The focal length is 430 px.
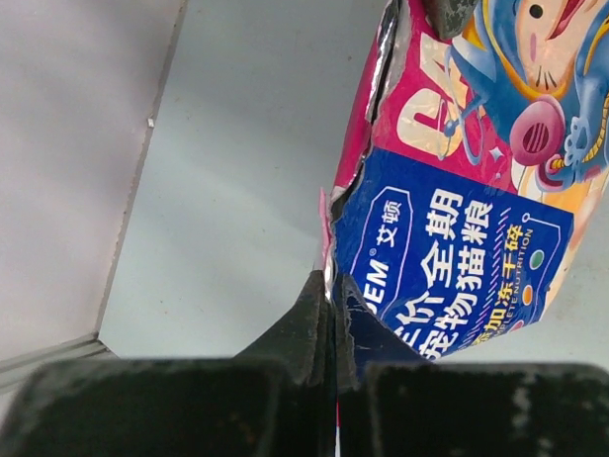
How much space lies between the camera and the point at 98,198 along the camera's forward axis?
616 mm

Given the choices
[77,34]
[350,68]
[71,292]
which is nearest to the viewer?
[350,68]

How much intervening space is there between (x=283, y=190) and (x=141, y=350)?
0.353 m

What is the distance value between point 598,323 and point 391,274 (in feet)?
0.933

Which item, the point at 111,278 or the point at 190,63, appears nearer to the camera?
the point at 190,63

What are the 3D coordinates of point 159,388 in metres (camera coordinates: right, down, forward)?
(-0.011, 0.012, 0.034)

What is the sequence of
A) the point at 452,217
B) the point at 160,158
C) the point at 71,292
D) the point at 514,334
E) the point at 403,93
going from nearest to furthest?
1. the point at 403,93
2. the point at 452,217
3. the point at 514,334
4. the point at 160,158
5. the point at 71,292

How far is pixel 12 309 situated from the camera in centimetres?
59.2

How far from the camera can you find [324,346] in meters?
0.085

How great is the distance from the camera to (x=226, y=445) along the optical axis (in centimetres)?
3.1

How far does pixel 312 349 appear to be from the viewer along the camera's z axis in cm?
8.2

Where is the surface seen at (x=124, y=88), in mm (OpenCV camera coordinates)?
(-231, -180, 567)

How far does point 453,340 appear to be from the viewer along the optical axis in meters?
0.198

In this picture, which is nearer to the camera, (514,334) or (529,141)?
(529,141)

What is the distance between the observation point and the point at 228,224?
0.544 metres

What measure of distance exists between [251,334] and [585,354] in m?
0.364

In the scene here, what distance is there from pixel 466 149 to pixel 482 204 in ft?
0.101

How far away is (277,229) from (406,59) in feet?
1.250

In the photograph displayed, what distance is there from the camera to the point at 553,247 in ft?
0.728

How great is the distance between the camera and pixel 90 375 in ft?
0.115

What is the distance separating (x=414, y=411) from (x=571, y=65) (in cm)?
21.5

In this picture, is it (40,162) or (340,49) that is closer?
(340,49)

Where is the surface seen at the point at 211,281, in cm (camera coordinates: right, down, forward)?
(-12.0, 6.9, 56.8)
